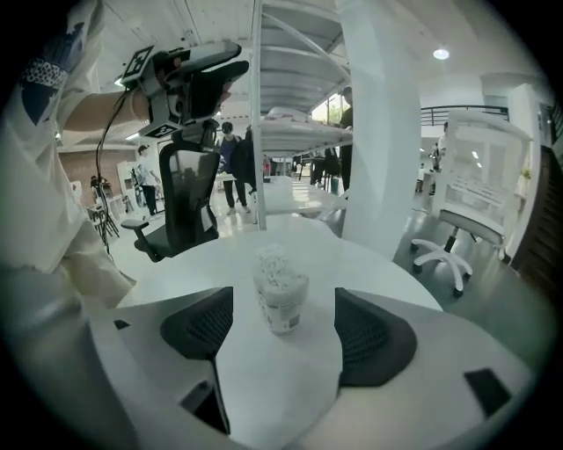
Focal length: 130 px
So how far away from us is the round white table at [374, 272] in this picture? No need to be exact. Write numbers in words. two hundred two millimetres
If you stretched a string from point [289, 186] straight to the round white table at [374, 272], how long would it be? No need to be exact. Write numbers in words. one thousand two hundred eight millimetres
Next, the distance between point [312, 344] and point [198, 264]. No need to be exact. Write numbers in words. two hundred thirty-three millimetres
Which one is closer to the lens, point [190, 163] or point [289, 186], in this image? point [190, 163]
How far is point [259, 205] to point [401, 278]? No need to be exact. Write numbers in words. five hundred fifty-three millimetres
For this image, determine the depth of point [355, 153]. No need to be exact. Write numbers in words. five hundred twenty-one millimetres
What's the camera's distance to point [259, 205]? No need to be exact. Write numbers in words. five hundred ninety-seven millimetres
